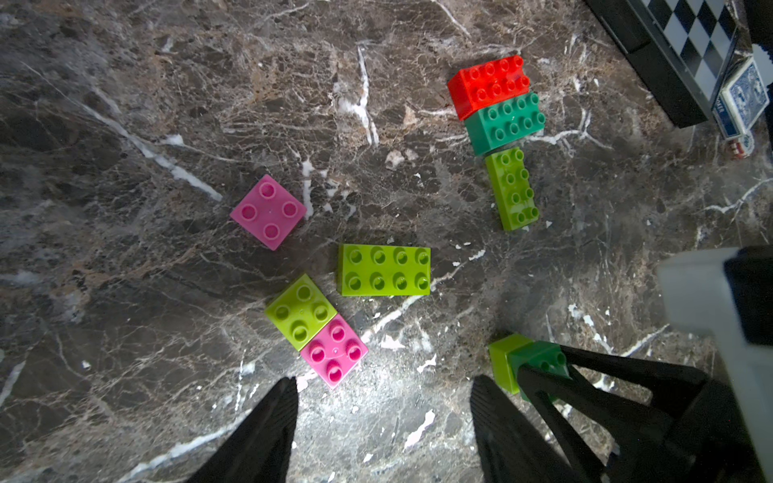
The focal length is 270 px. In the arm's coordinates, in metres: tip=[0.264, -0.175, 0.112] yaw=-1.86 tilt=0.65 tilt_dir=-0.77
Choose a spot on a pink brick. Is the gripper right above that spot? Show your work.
Pink brick: pixel (269, 212)
Spot straight below the gripper: (339, 334)
Error right in the picture: about -0.042 m
Error up in the picture: about 0.070 m
Picture right, in the arm's axes = (cos(yaw), sin(yaw)) = (cos(-1.86), sin(-1.86)) = (-0.285, -0.958)
Picture up, in the arm's axes = (-sin(yaw), cos(yaw)) = (0.958, -0.285)
Move = error right * picture right + error up * picture up = -0.042 * (-0.285, -0.958) + 0.070 * (0.958, -0.285) = (0.079, 0.020) m
Goal = tip + move = (0.264, -0.175) + (0.079, 0.020) = (0.343, -0.155) m
Length of the move = sqrt(0.079^2 + 0.020^2) = 0.081 m
Lined up (within 0.02 m)? 0.081 >= 0.02, so no
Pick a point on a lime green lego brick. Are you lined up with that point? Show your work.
Lime green lego brick: pixel (513, 193)
Spot straight below the gripper: (339, 334)
Error right in the picture: about 0.149 m
Error up in the picture: about 0.094 m
Picture right, in the arm's axes = (cos(yaw), sin(yaw)) = (cos(-1.86), sin(-1.86)) = (-0.285, -0.958)
Picture up, in the arm's axes = (-sin(yaw), cos(yaw)) = (0.958, -0.285)
Move = error right * picture right + error up * picture up = 0.149 * (-0.285, -0.958) + 0.094 * (0.958, -0.285) = (0.048, -0.170) m
Goal = tip + move = (0.264, -0.175) + (0.048, -0.170) = (0.312, -0.345) m
Length of the move = sqrt(0.048^2 + (-0.170)^2) = 0.177 m
Lined up (within 0.02 m)? 0.177 >= 0.02, so no
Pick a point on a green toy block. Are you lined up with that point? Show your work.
Green toy block: pixel (377, 269)
Spot straight below the gripper: (339, 334)
Error right in the picture: about 0.026 m
Error up in the picture: about 0.037 m
Picture right, in the arm's axes = (cos(yaw), sin(yaw)) = (cos(-1.86), sin(-1.86)) = (-0.285, -0.958)
Picture up, in the arm's axes = (-sin(yaw), cos(yaw)) = (0.958, -0.285)
Move = error right * picture right + error up * picture up = 0.026 * (-0.285, -0.958) + 0.037 * (0.958, -0.285) = (0.028, -0.035) m
Goal = tip + move = (0.264, -0.175) + (0.028, -0.035) = (0.292, -0.210) m
Length of the move = sqrt(0.028^2 + (-0.035)^2) = 0.045 m
Lined up (within 0.02 m)? 0.045 >= 0.02, so no
